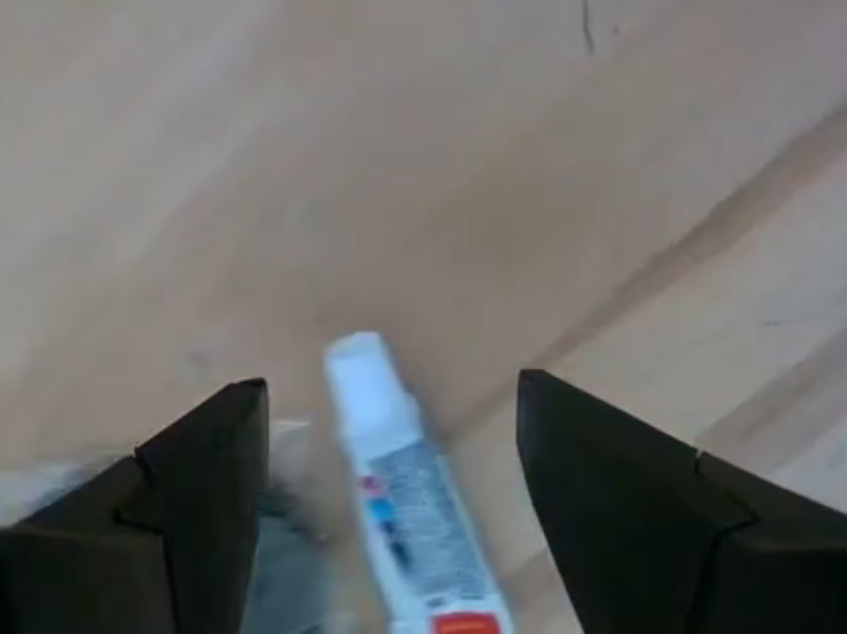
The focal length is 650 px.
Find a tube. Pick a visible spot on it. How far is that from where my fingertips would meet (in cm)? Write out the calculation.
Where the fingertips would meet: at (388, 392), depth ≈ 11.0 cm
Tube: at (408, 502), depth ≈ 17.3 cm
Ahead = object depth − fingertip depth = 17.3 − 11.0 = 6.3 cm
Right of the fingertips ≈ 1.1 cm
Down from the fingertips ≈ 4.0 cm
Total distance = √(ahead² + right² + down²) = √(6.3² + 1.1² + 4.0²) = 7.5 cm
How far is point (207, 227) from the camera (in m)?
0.172
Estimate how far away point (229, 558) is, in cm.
8.1
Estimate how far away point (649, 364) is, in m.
0.173
